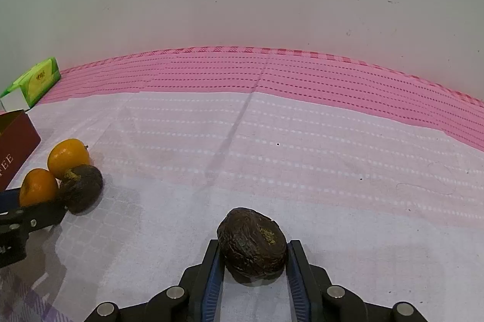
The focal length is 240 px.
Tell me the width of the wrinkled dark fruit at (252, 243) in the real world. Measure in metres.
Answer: 0.031 m.
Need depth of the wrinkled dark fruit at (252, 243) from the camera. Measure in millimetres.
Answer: 106 mm.
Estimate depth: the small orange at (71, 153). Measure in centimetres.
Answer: 14.4 cm.
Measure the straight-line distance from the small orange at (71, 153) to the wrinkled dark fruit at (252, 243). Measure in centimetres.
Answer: 15.8 cm.
